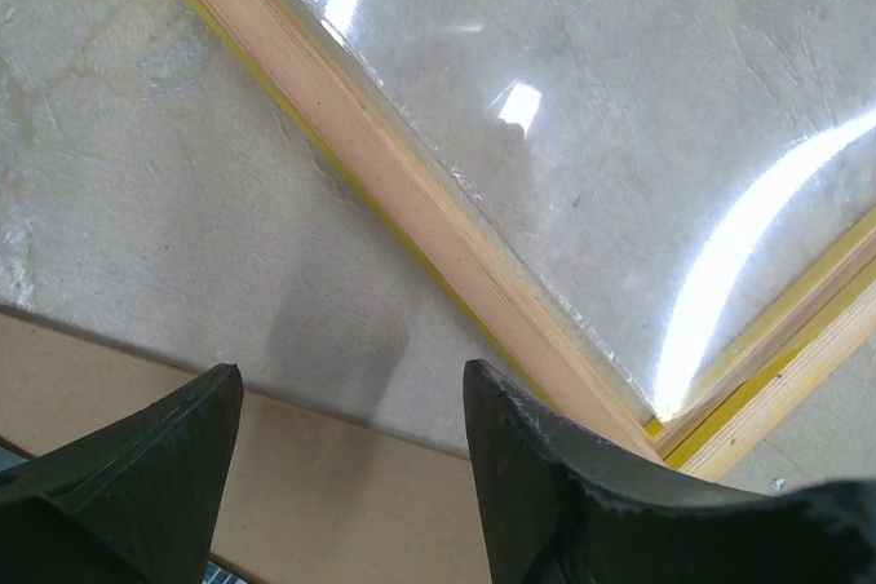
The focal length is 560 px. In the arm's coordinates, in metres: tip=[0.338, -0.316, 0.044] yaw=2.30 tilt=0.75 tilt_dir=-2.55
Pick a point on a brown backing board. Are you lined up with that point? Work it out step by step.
Brown backing board: pixel (344, 496)
Spot straight below the gripper: (344, 349)
Gap right in the image ≈ -0.001 m
Gap up in the image ≈ -0.049 m
Image right, in the arm's axes = (cos(yaw), sin(yaw)) = (cos(2.30), sin(2.30)) = (-0.666, 0.746)
Image up, in the arm's axes = (-sin(yaw), cos(yaw)) = (-0.746, -0.666)
Move = gap right * image right + gap up * image up = -0.001 * (-0.666, 0.746) + (-0.049) * (-0.746, -0.666) = (0.037, 0.032) m
New position = tip + move = (0.338, -0.316) + (0.037, 0.032) = (0.375, -0.284) m
Length of the move = sqrt(0.037^2 + 0.032^2) = 0.049 m
Lined up (within 0.02 m)? 0.049 >= 0.02, so no
